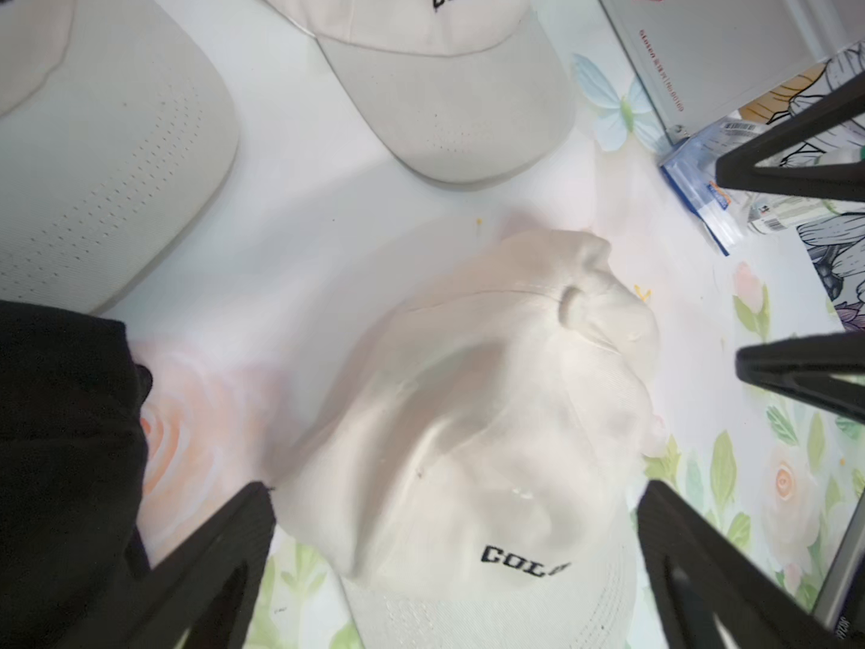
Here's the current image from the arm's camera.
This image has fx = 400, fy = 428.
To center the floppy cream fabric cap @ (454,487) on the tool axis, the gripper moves 0.2 cm to the left and 4.9 cm down.
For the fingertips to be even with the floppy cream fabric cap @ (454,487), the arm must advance 4.2 cm.
